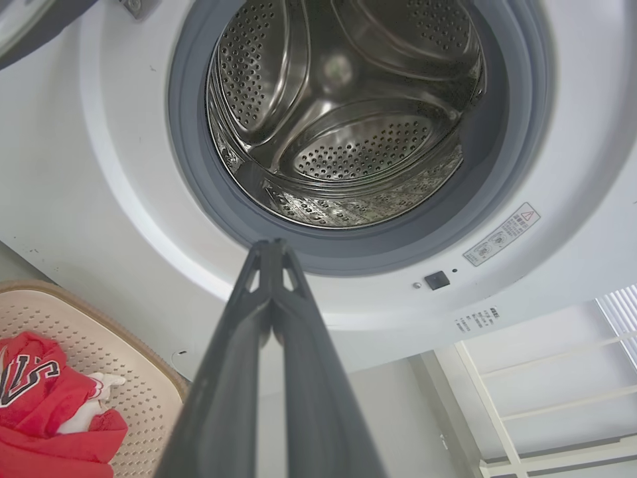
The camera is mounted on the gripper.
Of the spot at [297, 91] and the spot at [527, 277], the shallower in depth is the spot at [527, 277].
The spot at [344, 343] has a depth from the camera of 46.3 cm.
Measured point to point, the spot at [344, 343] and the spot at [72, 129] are 41.4 cm apart.
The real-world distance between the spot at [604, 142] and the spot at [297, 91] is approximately 49.1 cm.
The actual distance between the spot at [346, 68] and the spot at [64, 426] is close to 69.4 cm.
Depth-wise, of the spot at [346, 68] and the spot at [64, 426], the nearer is the spot at [64, 426].
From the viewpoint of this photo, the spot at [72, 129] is 29.9 cm away.
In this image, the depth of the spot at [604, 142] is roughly 30.2 cm.
